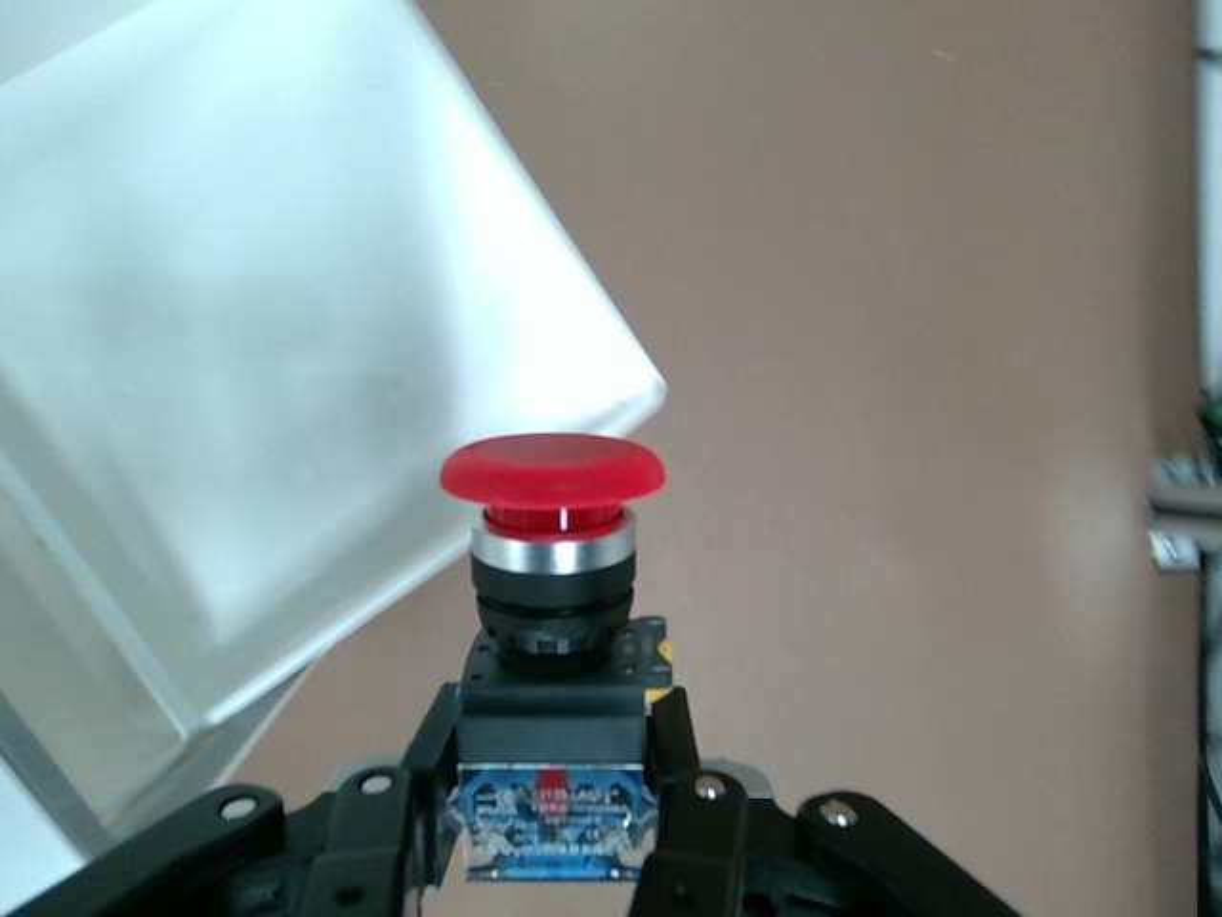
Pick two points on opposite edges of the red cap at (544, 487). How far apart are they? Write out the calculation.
Actual size ≈ 3.9 cm
Edges: (442, 487), (661, 487)
Size in the image = 661 − 442 = 219 px
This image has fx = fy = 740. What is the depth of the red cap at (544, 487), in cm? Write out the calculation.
Distance = focal length × actual size ÷ size in the image = 740 × 3.9 ÷ 219 = 13.2 cm
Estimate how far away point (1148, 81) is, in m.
0.520
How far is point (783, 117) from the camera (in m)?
0.486
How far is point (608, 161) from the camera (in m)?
0.472
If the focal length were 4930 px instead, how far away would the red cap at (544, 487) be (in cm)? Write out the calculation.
Distance = focal length × actual size ÷ size in the image = 4930 × 3.9 ÷ 219 = 87.8 cm
